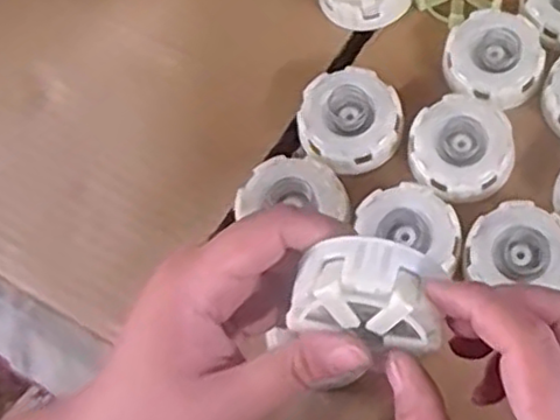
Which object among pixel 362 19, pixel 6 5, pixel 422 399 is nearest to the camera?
pixel 422 399

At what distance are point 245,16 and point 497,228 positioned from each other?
0.221 meters

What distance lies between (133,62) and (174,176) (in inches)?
3.58

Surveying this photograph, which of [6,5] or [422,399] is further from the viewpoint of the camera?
[6,5]

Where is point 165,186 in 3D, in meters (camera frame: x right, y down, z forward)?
(-0.064, -0.016, 0.464)

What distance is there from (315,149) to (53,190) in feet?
0.528

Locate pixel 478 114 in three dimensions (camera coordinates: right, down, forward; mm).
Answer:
(115, -55, 414)

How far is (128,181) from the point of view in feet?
1.548

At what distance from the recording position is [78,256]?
18.13 inches

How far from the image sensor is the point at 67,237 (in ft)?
1.532

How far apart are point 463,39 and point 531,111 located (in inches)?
2.39

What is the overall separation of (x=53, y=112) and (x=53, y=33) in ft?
0.216

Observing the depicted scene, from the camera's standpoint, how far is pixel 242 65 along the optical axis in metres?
0.479

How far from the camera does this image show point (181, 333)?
0.983ft

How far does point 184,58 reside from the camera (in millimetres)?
493

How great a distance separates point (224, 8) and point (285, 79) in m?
0.074

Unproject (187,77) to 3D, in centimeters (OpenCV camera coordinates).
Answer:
(-5.6, -8.5, 48.7)

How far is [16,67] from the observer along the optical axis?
532 mm

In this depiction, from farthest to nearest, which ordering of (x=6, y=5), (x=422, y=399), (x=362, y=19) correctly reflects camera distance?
1. (x=6, y=5)
2. (x=362, y=19)
3. (x=422, y=399)

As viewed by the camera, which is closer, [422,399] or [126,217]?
[422,399]

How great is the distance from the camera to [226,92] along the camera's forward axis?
474 millimetres

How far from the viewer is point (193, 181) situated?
45.9 cm
